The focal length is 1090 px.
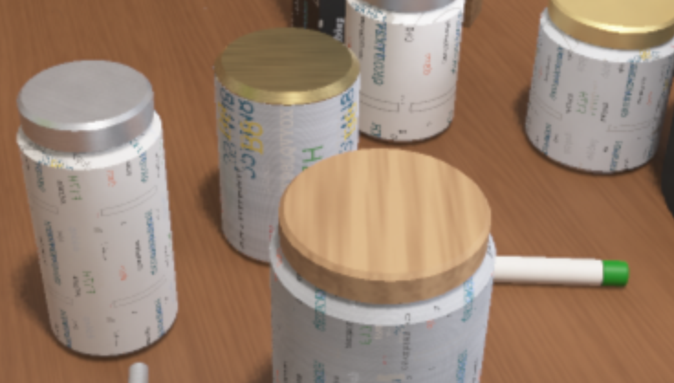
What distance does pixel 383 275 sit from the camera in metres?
0.384

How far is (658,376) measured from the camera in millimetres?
534

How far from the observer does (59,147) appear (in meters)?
0.468

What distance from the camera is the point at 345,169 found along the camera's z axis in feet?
1.423

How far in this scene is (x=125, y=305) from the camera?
0.520 meters

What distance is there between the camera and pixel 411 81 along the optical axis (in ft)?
2.168

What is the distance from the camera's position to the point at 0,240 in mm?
612

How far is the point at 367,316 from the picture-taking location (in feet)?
1.289
